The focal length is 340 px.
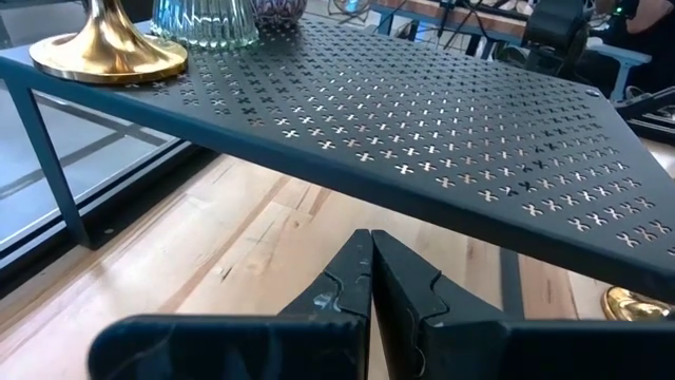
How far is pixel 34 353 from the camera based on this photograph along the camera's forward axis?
186mm

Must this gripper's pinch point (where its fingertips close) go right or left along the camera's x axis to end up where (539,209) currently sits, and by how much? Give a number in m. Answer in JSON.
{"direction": "right", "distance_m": 0.063}

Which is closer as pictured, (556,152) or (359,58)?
(556,152)

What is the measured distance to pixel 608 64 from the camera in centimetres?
151.2

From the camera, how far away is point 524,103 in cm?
21.3

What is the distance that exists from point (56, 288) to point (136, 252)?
4.9 cm

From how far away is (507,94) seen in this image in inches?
8.64

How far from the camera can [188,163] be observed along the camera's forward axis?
0.333 m

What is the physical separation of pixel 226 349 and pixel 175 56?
0.180 m

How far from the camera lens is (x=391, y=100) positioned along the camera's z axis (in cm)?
18.4

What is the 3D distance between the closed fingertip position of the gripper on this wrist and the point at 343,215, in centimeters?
20.2

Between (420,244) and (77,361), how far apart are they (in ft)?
0.806

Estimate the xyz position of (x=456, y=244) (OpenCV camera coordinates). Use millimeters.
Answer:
(103, 44, 303)

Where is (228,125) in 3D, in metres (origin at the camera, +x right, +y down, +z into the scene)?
(-0.046, -0.028, 0.139)

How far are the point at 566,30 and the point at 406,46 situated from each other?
1.323ft

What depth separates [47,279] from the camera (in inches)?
8.70

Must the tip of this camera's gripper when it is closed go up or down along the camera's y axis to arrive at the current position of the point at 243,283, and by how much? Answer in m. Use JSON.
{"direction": "down", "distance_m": 0.044}

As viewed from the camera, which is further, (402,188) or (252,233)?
(252,233)

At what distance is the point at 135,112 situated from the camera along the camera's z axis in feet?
0.479

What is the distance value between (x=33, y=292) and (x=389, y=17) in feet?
5.451

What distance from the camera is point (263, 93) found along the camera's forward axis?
0.168 m

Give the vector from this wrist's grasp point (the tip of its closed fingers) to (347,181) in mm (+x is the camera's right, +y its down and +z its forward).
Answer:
(-7, -24, 19)

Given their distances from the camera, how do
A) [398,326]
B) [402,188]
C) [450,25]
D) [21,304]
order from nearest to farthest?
[398,326], [402,188], [21,304], [450,25]

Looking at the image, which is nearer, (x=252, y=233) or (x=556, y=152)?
(x=556, y=152)

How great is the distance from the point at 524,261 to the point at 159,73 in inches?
12.07

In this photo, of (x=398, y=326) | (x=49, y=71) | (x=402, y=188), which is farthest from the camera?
(x=49, y=71)

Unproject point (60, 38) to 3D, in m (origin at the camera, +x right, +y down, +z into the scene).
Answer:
(-0.136, -0.076, 0.164)
